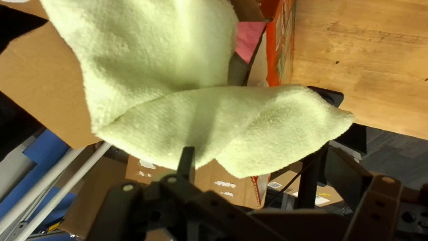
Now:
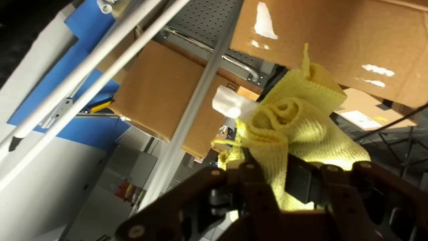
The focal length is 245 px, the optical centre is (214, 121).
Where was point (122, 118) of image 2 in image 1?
[71, 236]
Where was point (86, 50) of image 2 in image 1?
[44, 171]
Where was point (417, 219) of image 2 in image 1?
on the gripper
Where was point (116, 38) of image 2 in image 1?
[64, 163]
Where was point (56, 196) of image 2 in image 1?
out of view
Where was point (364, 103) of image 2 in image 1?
hidden
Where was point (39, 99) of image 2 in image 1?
out of view
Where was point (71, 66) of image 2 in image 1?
[28, 189]
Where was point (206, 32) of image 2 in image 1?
hidden
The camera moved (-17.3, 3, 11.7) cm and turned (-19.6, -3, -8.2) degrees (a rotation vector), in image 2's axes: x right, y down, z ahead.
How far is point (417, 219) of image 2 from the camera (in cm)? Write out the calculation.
In image 1: it moves with the camera, so can't triangulate
Depth ~ 9.0 cm
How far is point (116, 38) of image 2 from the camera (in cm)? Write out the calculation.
In image 1: (64, 163)
Lens distortion: small
Without the rotation = (64, 163) rotated by (19.6, 3, 8.2) degrees = (81, 58)
Disparity in x = 81 - 116 = -35 px
Pixels from centre = 81 - 214 = -133 px
Depth = (focal length * move right - pixels from centre * move ahead) / disparity = (245 * (-17.3) - (-133) * 11.7) / (-35) = (-4238.5 - (-1556.1)) / (-35) = -2682.4 / (-35) = 76.6 cm
